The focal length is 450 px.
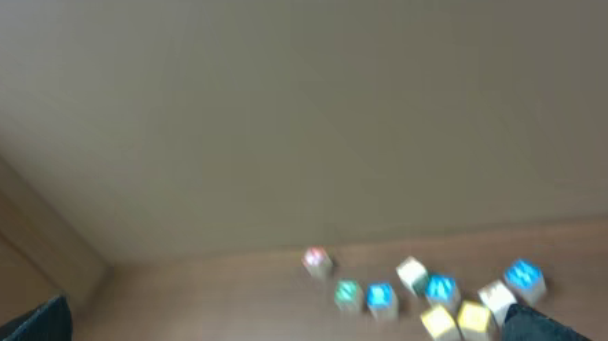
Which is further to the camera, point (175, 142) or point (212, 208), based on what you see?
point (212, 208)

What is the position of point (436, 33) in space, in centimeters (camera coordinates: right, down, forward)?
(14.2, -14.7, 48.1)

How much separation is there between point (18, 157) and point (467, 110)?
32.40 inches

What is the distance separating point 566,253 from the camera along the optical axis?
1.857 feet

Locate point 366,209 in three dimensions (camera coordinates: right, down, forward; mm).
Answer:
(95, 60, 690)

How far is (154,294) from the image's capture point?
0.887 meters

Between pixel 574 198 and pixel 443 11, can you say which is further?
pixel 574 198

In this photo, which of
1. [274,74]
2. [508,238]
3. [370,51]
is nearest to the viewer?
[370,51]

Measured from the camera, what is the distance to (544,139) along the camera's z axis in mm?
532

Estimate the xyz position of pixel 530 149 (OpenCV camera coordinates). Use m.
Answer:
(0.272, -0.026, 0.545)

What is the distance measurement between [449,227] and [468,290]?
0.107 metres

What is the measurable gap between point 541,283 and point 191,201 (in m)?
0.549

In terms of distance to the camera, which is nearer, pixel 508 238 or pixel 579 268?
pixel 579 268

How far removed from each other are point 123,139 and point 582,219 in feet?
2.255

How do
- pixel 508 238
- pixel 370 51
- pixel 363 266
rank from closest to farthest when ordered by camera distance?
pixel 370 51
pixel 508 238
pixel 363 266

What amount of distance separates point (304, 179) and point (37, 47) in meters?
0.444

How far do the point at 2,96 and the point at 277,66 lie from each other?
1.704 ft

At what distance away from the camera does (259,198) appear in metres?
0.739

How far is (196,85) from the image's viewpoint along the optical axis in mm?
615

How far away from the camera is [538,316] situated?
86 millimetres

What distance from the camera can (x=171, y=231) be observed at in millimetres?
875

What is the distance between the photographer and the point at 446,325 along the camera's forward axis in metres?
0.531

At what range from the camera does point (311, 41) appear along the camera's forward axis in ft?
1.721
